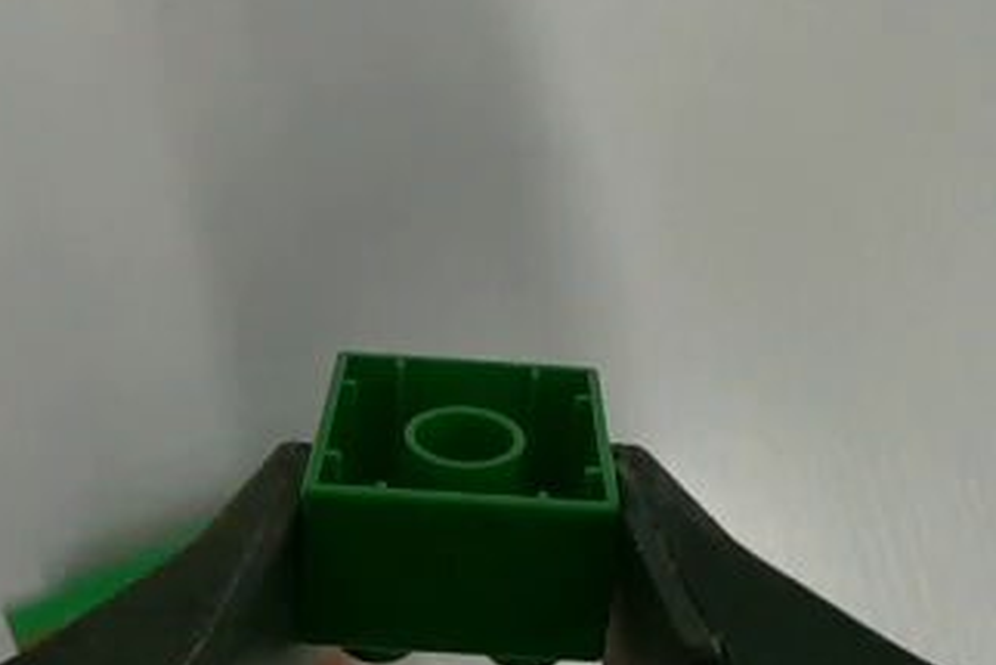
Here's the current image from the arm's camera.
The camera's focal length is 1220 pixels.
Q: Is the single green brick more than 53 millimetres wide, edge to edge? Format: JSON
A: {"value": false}
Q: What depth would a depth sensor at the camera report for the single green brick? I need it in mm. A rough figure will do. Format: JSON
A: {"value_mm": 118}
